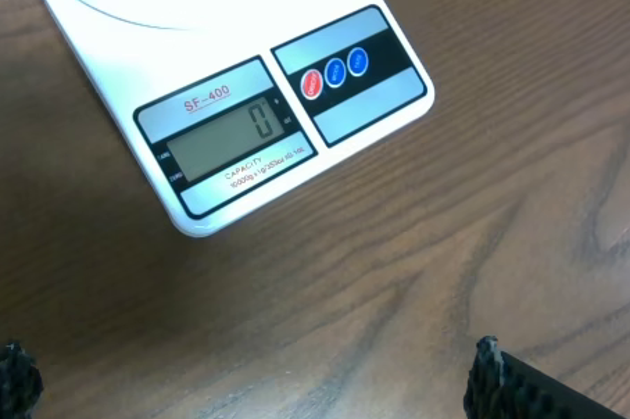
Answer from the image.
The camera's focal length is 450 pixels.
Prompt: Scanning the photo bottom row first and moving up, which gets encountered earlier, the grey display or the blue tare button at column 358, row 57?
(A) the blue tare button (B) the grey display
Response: B

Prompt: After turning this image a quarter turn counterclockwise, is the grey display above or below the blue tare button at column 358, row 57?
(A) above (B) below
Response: B

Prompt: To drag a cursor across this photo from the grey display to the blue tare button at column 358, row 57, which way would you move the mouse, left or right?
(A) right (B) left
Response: A

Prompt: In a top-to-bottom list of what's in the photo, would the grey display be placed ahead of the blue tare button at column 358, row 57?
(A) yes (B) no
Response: B

